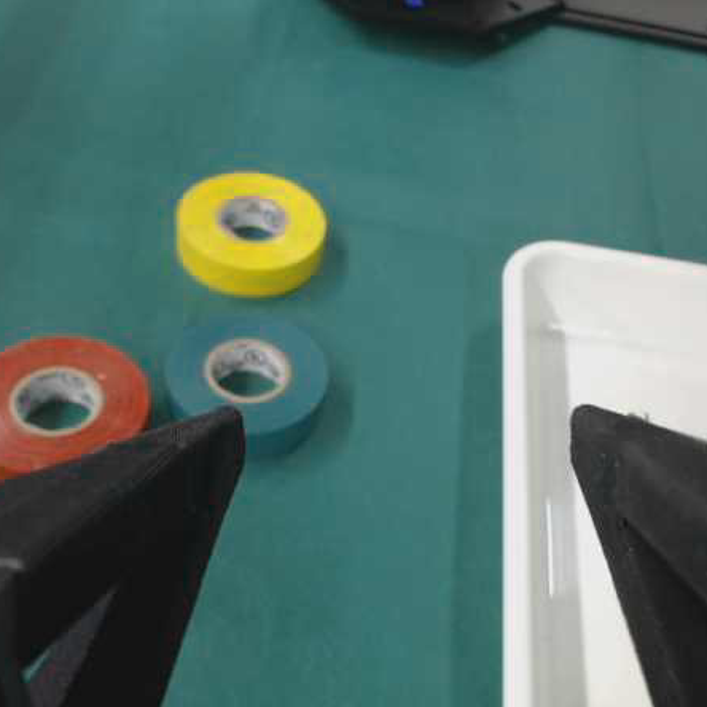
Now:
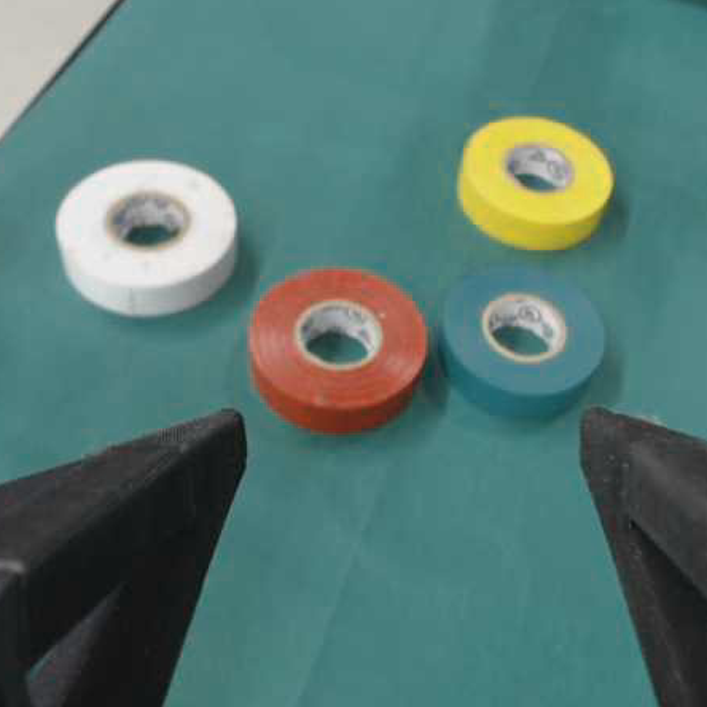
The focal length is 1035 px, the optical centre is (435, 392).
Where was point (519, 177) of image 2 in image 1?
[237, 229]
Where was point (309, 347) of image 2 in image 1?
[29, 418]
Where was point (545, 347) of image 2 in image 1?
[273, 386]
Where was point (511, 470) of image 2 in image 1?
[248, 509]
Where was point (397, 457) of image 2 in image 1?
hidden
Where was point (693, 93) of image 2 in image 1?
[399, 135]
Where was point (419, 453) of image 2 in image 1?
hidden
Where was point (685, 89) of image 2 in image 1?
[391, 133]
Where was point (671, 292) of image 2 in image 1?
[391, 320]
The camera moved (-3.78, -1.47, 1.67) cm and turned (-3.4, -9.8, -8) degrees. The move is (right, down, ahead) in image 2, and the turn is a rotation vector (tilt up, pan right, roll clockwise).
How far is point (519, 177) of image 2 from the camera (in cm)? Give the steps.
Match in image 1: (237, 229)
Lens distortion: small
Without the rotation = (237, 229) rotated by (3.4, 9.8, 8) degrees = (443, 155)
Shift in x = 443 - 519 = -76 px
Pixels from centre = 443 - 435 = 8 px
Depth = (focal length * move right - pixels from centre * move ahead) / shift = (1035 * (-3.78) - 8 * 1.67) / (-76) = (-3912.3 - 13.36) / (-76) = -3925.66 / (-76) = 51.7 cm
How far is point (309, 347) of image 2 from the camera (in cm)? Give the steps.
Match in image 1: (29, 418)
Lens distortion: small
Without the rotation = (29, 418) rotated by (3.4, 9.8, 8) degrees = (226, 315)
Shift in x = 226 - 309 = -83 px
Pixels from centre = 226 - 435 = -209 px
Depth = (focal length * move right - pixels from centre * move ahead) / shift = (1035 * (-3.78) - (-209) * 1.67) / (-83) = (-3912.3 - (-349.03)) / (-83) = -3563.27 / (-83) = 42.9 cm
